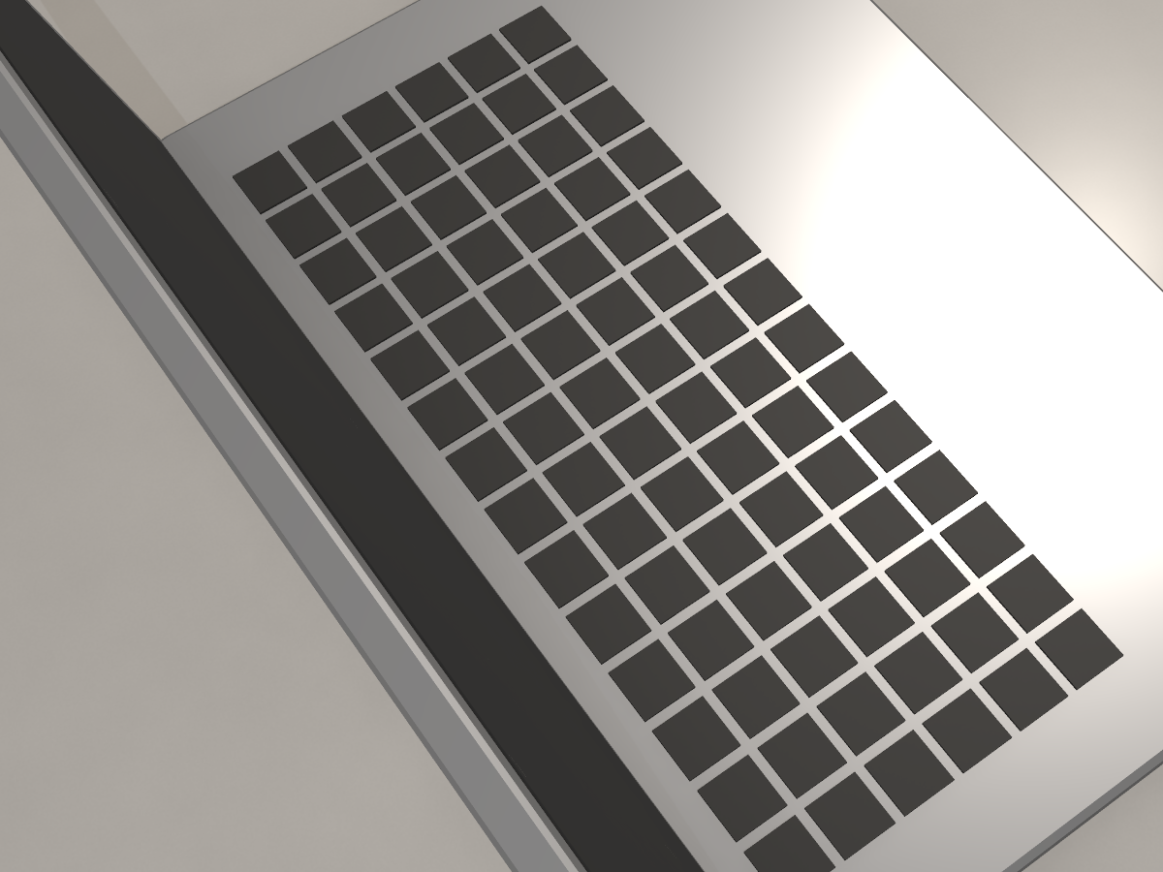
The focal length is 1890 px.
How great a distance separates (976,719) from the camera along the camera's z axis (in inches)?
18.83

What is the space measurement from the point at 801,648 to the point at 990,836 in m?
0.07

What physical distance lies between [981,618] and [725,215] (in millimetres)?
140

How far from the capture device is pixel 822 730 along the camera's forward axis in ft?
1.57

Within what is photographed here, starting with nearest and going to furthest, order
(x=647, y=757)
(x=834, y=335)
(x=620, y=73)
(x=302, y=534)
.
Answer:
(x=302, y=534)
(x=647, y=757)
(x=834, y=335)
(x=620, y=73)

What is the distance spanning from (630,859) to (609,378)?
0.681ft

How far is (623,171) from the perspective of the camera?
0.56 metres

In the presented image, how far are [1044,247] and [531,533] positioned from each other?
0.17m

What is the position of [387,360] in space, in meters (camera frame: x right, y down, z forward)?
(-0.054, -0.021, 0.527)

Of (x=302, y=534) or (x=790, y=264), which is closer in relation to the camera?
(x=302, y=534)

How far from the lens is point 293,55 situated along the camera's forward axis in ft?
1.95

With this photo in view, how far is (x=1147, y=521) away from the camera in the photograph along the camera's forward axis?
1.656 feet

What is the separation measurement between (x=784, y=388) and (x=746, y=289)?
0.108 ft

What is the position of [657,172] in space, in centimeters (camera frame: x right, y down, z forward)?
(2.2, -7.8, 55.6)

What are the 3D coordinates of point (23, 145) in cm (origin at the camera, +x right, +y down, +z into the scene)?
(-10.0, -5.2, 33.7)

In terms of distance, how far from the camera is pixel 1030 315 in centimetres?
53.4

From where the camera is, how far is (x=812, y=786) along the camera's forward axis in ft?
1.54

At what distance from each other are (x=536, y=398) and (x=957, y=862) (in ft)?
0.55

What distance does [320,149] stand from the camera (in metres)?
0.56

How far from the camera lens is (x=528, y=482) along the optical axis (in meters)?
0.51

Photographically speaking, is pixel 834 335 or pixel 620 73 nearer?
pixel 834 335

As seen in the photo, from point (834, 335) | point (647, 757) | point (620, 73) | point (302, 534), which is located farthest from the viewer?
point (620, 73)
